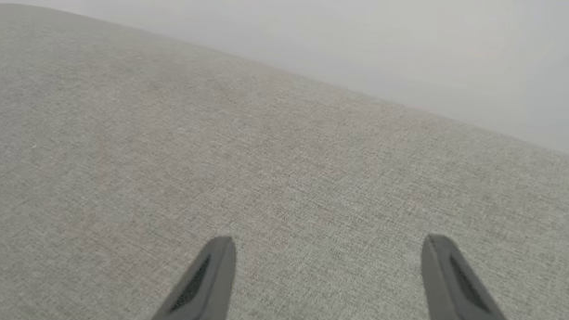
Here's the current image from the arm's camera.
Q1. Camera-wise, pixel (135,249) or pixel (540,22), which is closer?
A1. Between pixel (540,22) and pixel (135,249), the nearer to the camera turns out to be pixel (135,249).

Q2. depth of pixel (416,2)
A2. The camera is separated from pixel (416,2) by 428 mm.

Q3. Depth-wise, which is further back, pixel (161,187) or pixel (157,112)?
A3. Comparing pixel (157,112) and pixel (161,187), the more distant object is pixel (157,112).

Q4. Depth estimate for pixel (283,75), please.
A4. The camera sees pixel (283,75) at a depth of 348 mm.

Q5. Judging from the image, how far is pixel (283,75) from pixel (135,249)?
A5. The direct distance between pixel (283,75) and pixel (135,249) works out to 186 mm.

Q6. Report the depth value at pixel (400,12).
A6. Pixel (400,12) sits 441 mm from the camera.

